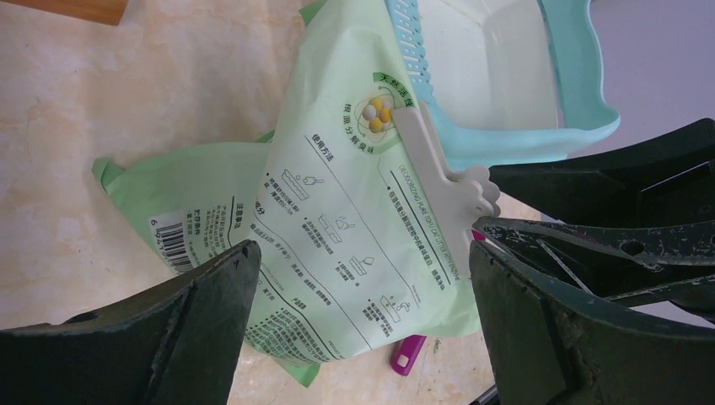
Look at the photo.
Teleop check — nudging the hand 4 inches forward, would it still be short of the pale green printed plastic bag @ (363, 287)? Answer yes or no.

no

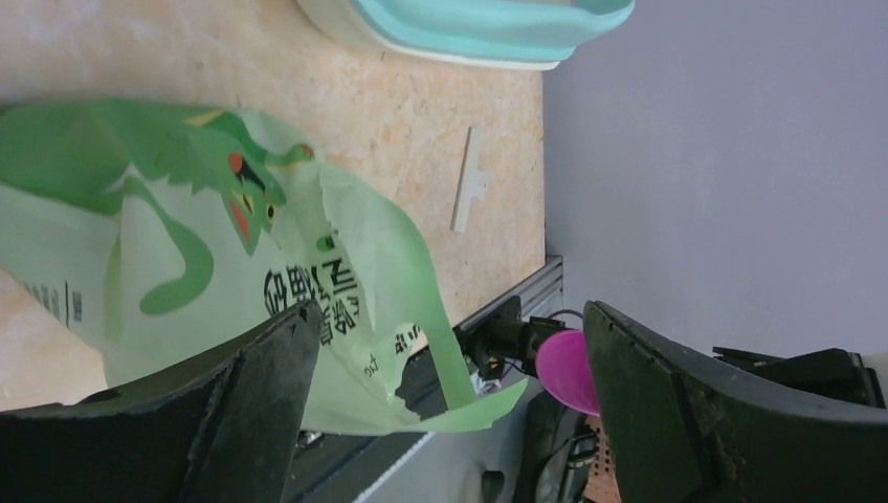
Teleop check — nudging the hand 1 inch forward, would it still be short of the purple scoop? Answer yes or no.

yes

